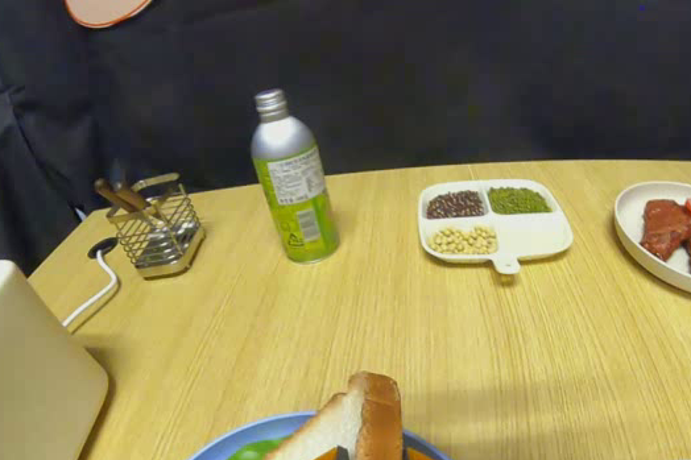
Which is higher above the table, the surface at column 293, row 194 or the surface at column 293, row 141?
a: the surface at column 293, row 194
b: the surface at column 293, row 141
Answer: b
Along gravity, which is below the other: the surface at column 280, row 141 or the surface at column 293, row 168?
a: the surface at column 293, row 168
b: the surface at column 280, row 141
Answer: a
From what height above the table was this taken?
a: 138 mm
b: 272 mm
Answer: b
